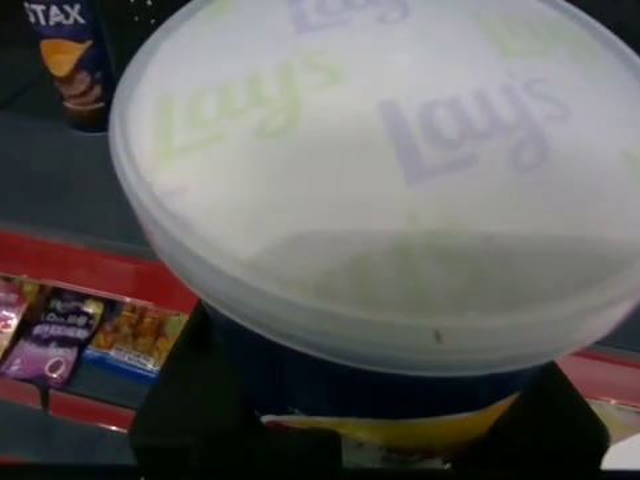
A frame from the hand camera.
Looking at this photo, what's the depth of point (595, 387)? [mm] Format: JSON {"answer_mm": 340}
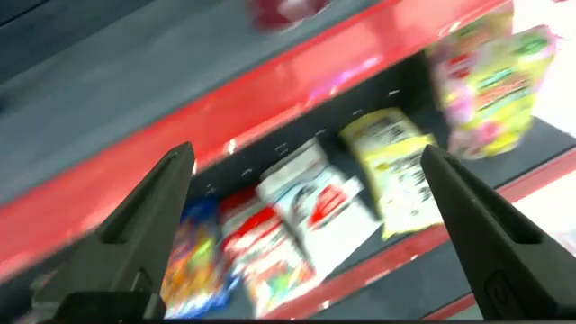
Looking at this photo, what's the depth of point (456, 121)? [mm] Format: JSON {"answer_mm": 505}
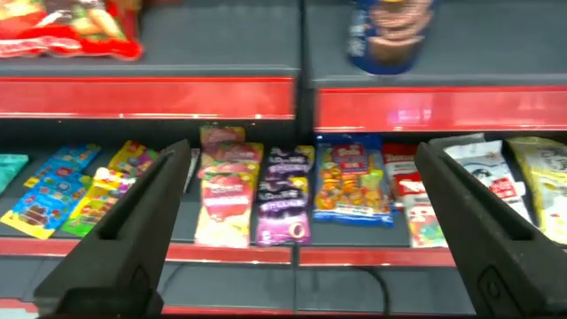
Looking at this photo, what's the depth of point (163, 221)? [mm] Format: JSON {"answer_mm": 97}
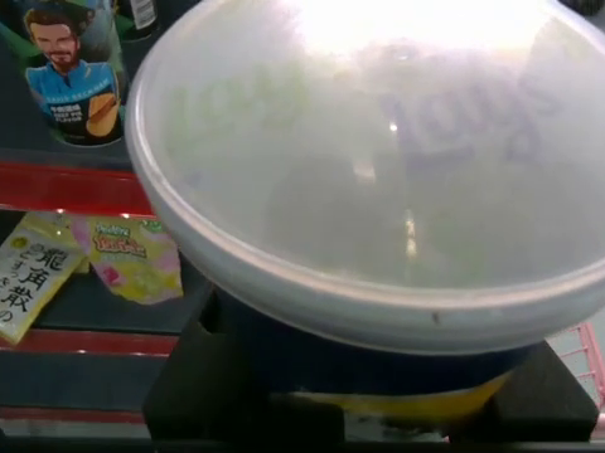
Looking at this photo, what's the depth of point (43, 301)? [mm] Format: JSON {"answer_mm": 645}
